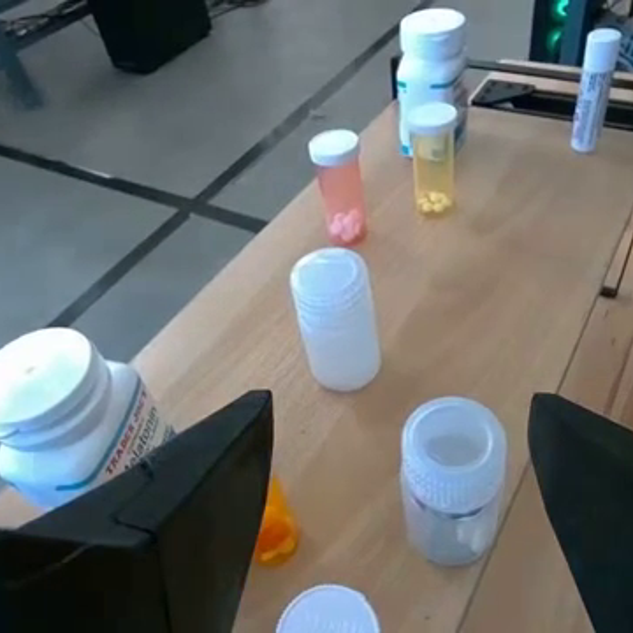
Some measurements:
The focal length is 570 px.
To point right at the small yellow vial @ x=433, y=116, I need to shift 2.9 centimetres right and 5.4 centimetres up.
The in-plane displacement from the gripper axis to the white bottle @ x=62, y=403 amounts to 10.2 centimetres left and 2.7 centimetres down.
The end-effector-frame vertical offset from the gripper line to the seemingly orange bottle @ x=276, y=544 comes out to 9.5 centimetres down.
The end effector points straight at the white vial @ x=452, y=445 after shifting 1.7 centimetres right and 3.6 centimetres down.
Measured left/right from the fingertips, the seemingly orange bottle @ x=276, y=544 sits 4.2 centimetres left.
